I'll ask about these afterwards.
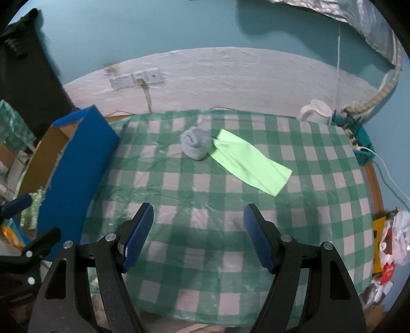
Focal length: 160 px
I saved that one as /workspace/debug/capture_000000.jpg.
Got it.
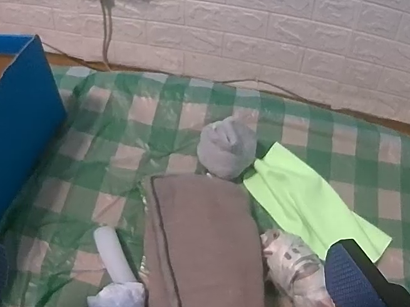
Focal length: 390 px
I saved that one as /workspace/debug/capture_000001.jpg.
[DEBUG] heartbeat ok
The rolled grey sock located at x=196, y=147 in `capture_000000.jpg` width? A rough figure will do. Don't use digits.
Six centimetres.
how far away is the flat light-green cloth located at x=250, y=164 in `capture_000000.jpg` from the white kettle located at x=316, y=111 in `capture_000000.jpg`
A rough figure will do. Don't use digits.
Fifty-two centimetres.
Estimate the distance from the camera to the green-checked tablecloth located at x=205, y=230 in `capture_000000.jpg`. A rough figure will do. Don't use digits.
Twenty-four centimetres.
